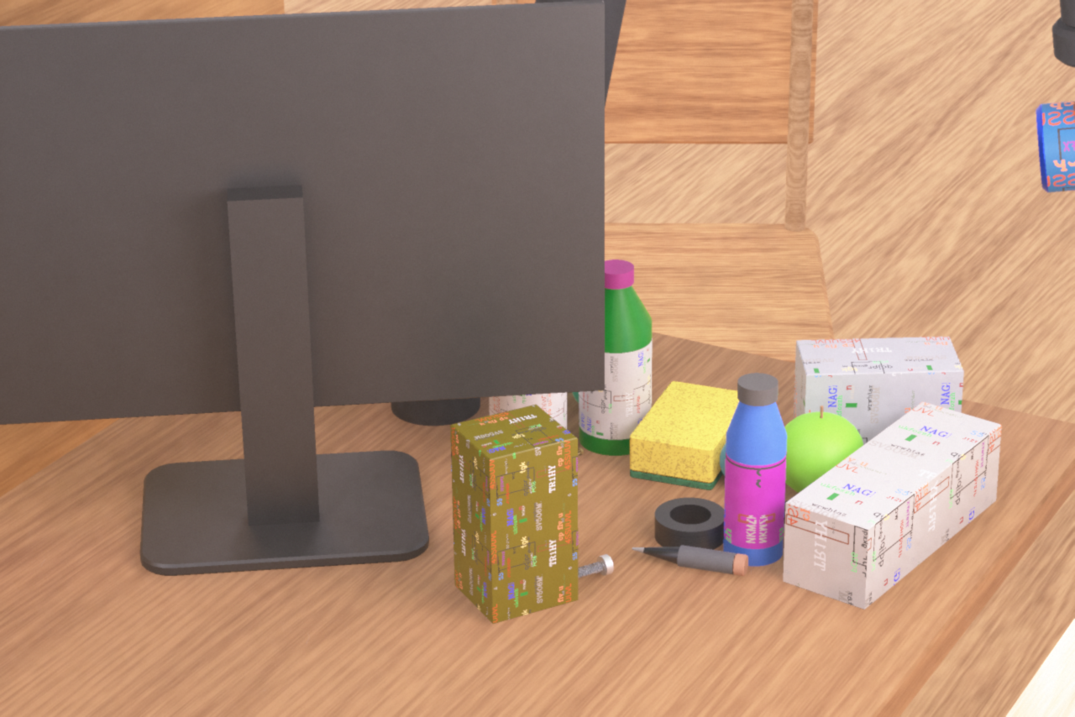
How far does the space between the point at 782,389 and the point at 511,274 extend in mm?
364

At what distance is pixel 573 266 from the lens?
6.603 feet

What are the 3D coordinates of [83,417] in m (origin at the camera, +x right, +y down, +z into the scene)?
(-0.346, 0.045, 2.022)

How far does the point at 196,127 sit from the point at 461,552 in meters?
0.37

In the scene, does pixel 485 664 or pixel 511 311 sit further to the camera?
pixel 511 311

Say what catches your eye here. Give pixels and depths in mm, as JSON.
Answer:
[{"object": "monitor", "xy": [298, 248], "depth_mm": 1953}]

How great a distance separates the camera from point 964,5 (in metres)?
5.88

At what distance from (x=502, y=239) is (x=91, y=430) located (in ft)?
1.69

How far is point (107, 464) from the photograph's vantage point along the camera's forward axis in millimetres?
2164

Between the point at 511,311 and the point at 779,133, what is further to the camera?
the point at 779,133

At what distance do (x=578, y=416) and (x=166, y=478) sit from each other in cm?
35.3

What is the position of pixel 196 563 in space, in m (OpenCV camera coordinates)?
(-0.257, 0.155, 1.996)

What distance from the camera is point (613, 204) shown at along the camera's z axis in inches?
190.76

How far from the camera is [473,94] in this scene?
194.5cm

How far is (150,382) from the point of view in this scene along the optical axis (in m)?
2.02

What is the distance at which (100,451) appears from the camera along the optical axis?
2.19 meters

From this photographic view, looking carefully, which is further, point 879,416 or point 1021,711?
point 879,416

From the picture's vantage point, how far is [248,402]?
2002mm
